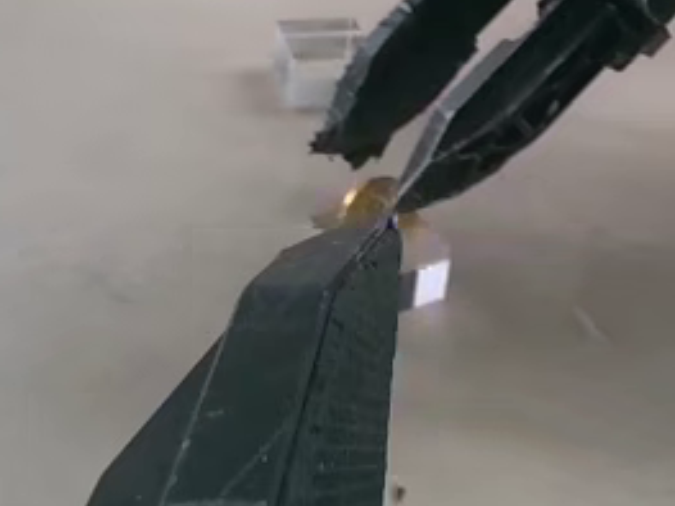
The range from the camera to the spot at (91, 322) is 26 centimeters.
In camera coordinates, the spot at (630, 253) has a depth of 29 centimeters.
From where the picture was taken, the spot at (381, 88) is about 26 centimeters away.
